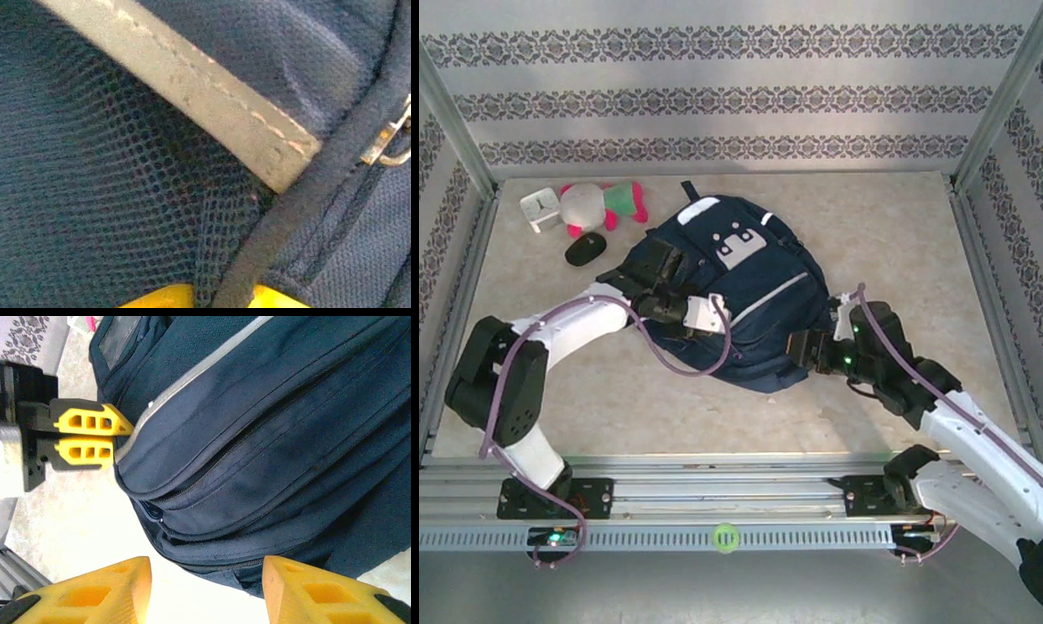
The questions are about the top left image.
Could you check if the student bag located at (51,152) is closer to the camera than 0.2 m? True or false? True.
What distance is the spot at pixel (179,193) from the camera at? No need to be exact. 0.09 m.
